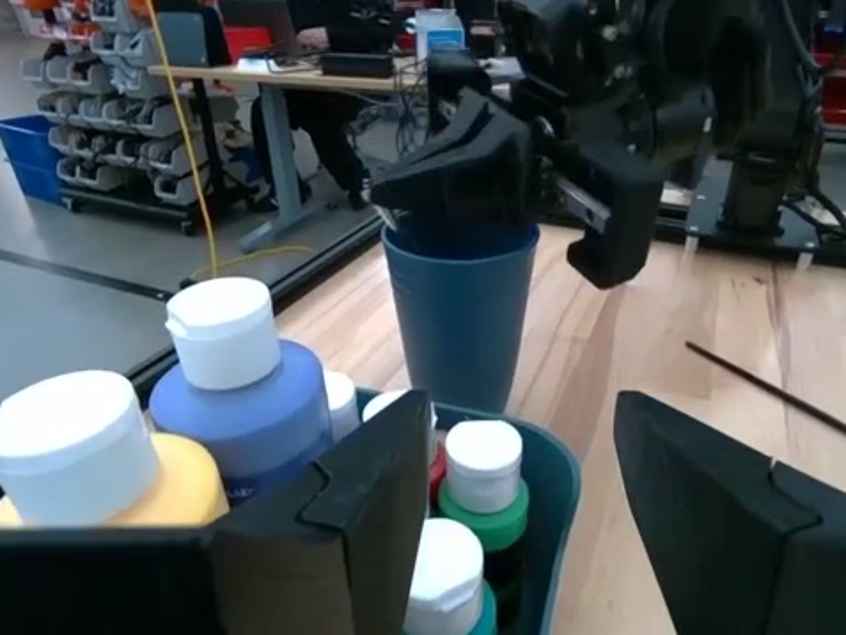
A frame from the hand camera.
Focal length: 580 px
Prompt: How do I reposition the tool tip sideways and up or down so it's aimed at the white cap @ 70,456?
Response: 0.09 m left and 0.01 m down

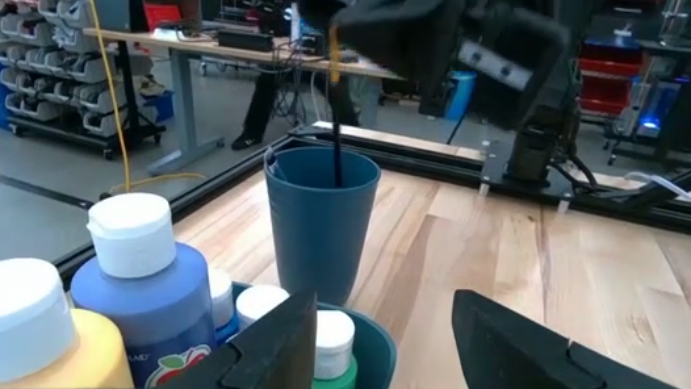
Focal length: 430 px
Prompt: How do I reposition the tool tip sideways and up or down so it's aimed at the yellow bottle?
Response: 0.09 m left and 0.01 m down

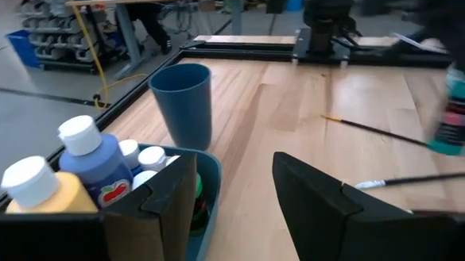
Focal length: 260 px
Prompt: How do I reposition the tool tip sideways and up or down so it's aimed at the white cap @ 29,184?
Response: 0.13 m left and 0.04 m down

